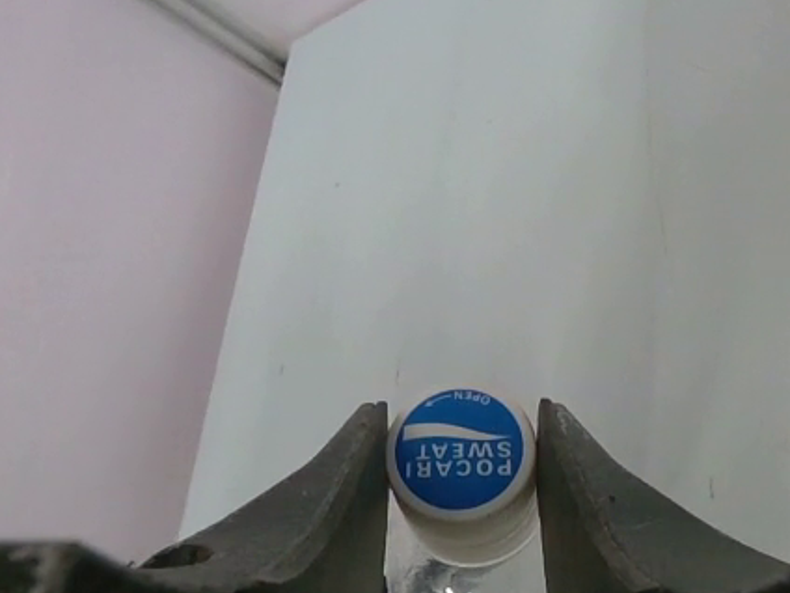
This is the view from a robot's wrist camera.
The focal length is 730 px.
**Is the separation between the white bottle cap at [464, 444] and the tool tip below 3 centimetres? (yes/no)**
Yes.

